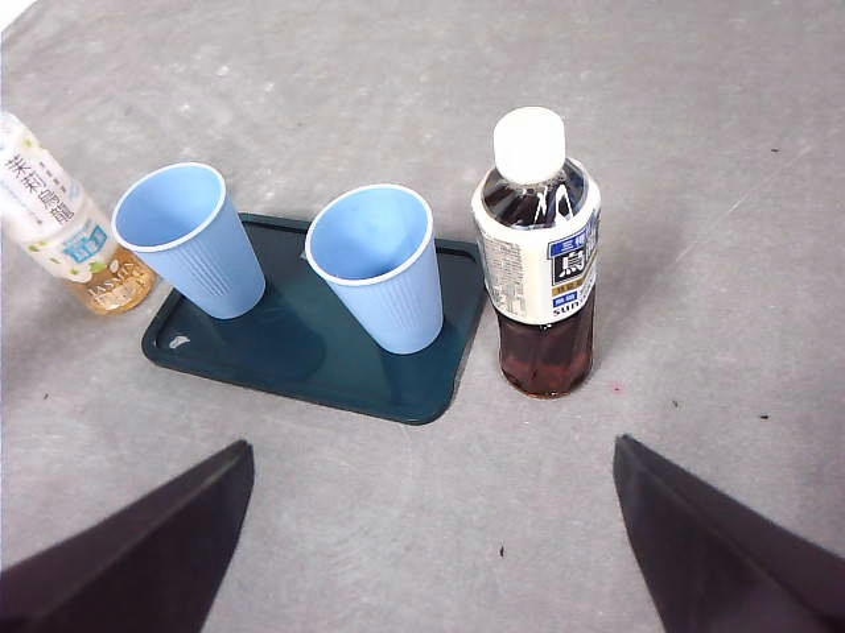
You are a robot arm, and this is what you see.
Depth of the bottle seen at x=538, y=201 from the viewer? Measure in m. 0.271 meters from the camera.
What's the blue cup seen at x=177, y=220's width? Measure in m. Somewhere near 0.073 meters.
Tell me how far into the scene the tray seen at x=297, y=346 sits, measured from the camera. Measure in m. Roughly 0.467 meters.
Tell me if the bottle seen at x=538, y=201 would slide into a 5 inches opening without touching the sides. yep
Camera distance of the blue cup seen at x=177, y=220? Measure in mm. The camera is 466 millimeters from the blue cup seen at x=177, y=220.
